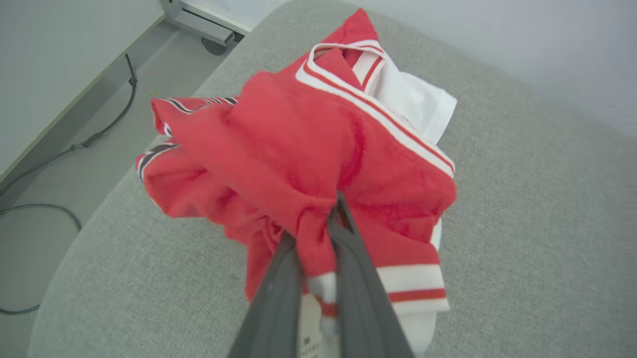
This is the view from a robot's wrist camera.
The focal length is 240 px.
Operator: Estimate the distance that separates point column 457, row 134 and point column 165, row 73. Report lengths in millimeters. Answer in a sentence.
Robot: Point column 457, row 134 and point column 165, row 73 are 718 millimeters apart.
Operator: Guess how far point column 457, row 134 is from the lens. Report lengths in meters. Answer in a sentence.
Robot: The distance between the lens and point column 457, row 134 is 0.207 meters.
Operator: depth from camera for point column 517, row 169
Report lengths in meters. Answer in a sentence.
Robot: The z-distance from the camera to point column 517, row 169 is 0.199 meters.
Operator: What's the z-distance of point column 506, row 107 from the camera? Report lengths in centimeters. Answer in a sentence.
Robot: The depth of point column 506, row 107 is 22.6 centimeters.
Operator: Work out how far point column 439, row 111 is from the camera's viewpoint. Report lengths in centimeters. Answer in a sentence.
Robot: Along the camera's viewing axis, point column 439, row 111 is 20.1 centimeters out.
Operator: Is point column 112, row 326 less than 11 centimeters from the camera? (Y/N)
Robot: N
